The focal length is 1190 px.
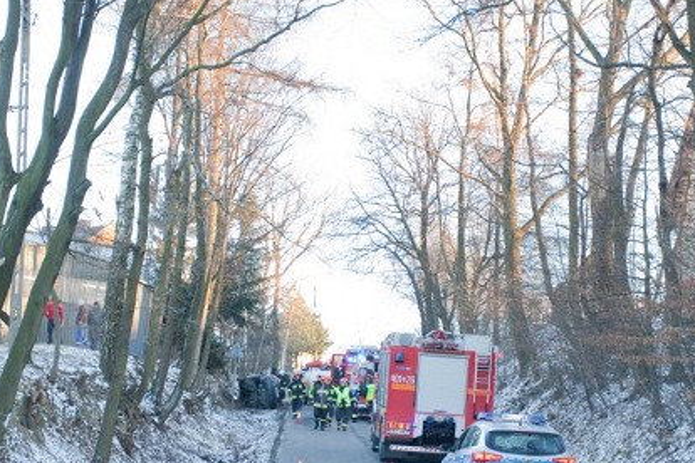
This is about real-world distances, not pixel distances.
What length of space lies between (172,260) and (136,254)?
805 cm

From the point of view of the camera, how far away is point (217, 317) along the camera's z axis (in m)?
51.6

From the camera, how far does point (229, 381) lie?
63.4 meters

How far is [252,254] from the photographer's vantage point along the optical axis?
160ft

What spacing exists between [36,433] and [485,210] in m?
33.7

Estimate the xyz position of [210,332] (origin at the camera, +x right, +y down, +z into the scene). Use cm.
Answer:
(-531, 397, 4626)

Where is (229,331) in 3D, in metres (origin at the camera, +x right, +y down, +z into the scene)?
(-6.33, 5.37, 63.70)

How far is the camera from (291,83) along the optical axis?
698 inches

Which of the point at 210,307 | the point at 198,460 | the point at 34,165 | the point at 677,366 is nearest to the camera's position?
the point at 34,165

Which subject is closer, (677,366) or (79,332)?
(677,366)

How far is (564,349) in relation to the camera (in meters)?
29.1

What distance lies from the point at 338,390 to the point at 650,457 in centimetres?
2286

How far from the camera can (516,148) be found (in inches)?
1449

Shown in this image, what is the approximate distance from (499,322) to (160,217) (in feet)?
54.5

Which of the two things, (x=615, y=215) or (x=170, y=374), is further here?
(x=170, y=374)

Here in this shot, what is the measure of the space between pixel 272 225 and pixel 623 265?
65.8 ft

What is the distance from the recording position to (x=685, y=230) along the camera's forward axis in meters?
20.7

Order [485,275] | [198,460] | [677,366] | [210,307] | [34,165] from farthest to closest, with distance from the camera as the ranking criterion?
[485,275] → [210,307] → [198,460] → [677,366] → [34,165]

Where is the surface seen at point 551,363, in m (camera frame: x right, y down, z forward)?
(5.72, 3.69, 32.91)

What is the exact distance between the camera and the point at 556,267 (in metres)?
42.7

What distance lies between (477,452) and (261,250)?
98.1 feet

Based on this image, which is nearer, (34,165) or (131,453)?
(34,165)

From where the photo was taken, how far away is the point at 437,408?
31.8 m
